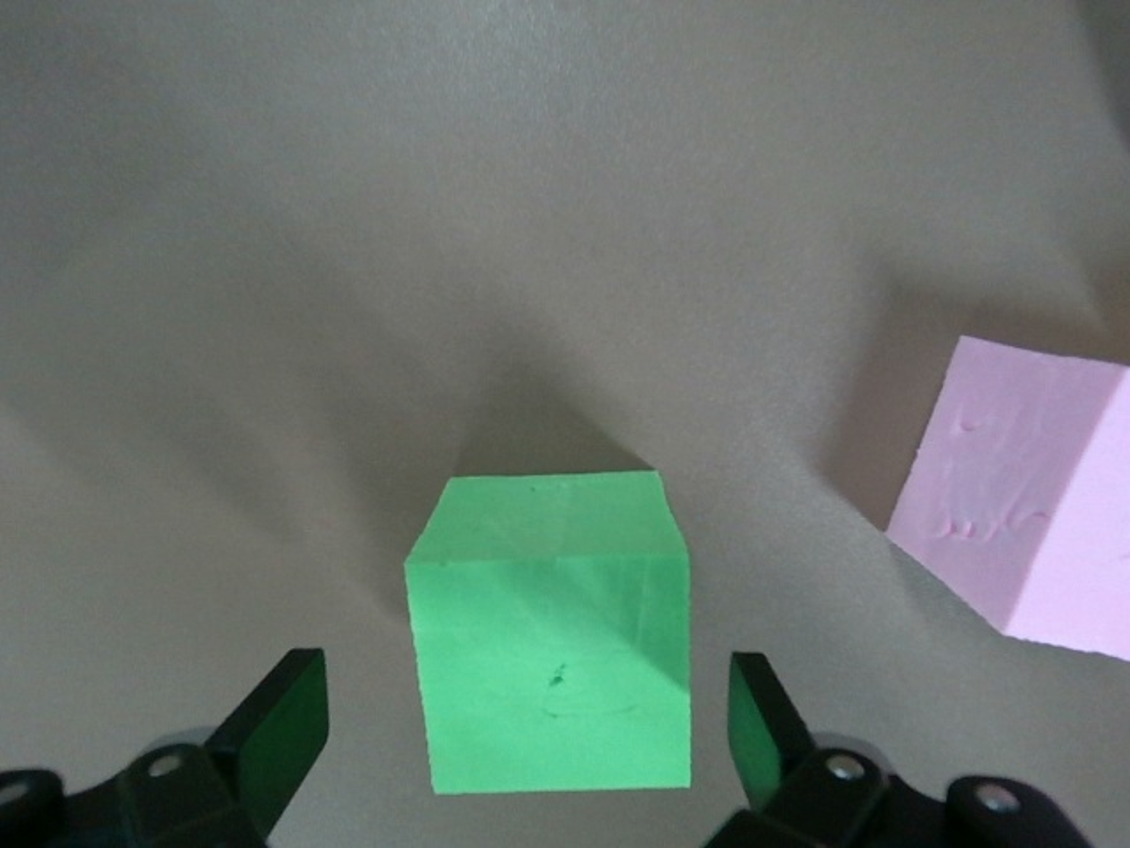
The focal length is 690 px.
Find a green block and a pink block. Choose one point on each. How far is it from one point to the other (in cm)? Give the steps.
Green block: pixel (551, 582), depth ≈ 14.3 cm
Pink block: pixel (1014, 502), depth ≈ 15.9 cm
Gap in the image plane ≈ 10.9 cm
Depth gap = 15.9 - 14.3 = 1.6 cm
Total distance = sqrt(gap in the image plane^2 + depth gap^2) = sqrt(10.9^2 + 1.6^2) = 11.0 cm
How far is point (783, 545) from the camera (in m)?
0.209
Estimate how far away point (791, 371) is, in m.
0.196
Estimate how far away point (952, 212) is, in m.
0.185
